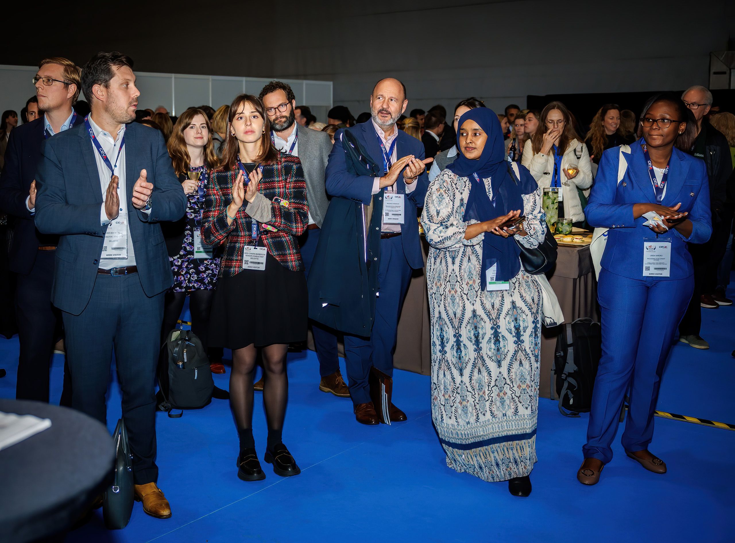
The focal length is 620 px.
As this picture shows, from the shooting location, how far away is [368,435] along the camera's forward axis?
132 inches

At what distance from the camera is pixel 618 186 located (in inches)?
110

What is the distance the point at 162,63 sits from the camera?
55.7 feet

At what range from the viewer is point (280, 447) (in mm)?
2920

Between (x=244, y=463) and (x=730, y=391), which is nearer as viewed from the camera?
(x=244, y=463)

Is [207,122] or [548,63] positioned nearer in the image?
[207,122]

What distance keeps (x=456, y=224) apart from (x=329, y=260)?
795 mm

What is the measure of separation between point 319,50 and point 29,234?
38.9ft

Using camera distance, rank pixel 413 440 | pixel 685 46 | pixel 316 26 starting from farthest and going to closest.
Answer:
1. pixel 316 26
2. pixel 685 46
3. pixel 413 440

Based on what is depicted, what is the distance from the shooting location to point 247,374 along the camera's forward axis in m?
2.81

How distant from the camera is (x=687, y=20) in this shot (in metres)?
9.32

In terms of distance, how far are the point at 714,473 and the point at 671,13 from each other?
8654mm

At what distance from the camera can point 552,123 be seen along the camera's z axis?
4445 mm

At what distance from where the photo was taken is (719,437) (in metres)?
3.29

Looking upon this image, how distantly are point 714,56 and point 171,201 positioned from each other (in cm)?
931

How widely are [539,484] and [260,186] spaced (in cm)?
184

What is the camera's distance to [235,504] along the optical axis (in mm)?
2627

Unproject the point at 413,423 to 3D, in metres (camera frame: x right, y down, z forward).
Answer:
(0.26, 0.86, 3.51)

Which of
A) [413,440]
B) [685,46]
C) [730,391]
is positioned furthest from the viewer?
[685,46]

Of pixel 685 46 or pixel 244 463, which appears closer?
pixel 244 463

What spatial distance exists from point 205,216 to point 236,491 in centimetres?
122

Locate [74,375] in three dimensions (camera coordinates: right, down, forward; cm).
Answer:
(-112, 40, 238)

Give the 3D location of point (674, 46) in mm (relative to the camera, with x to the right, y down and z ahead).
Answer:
(4703, -3440, 9492)
